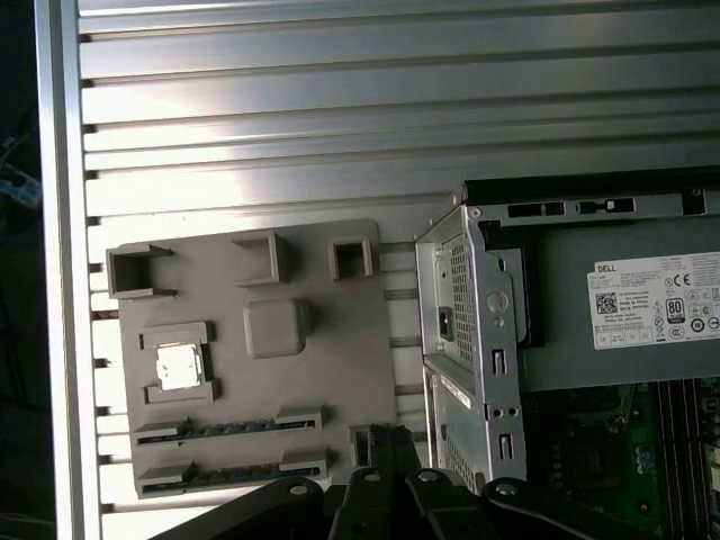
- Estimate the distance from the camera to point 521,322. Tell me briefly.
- 8.0 in from the camera.
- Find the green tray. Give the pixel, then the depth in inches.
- I don't see a green tray.
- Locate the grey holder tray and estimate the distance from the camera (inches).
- 327,339, 14.4 in
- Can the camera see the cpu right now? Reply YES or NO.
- YES
